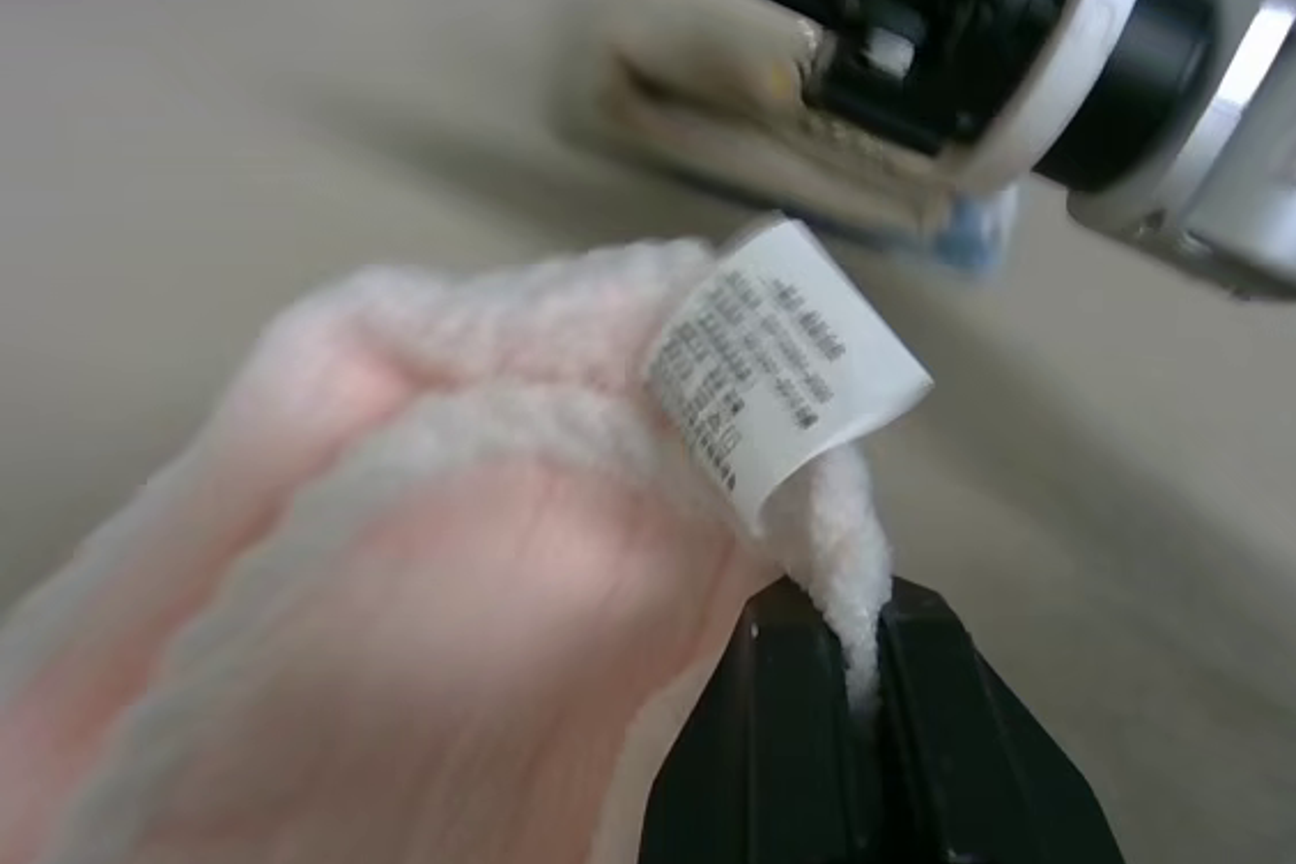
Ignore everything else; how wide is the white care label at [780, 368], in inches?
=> 0.9 in
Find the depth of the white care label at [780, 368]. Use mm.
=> 89 mm
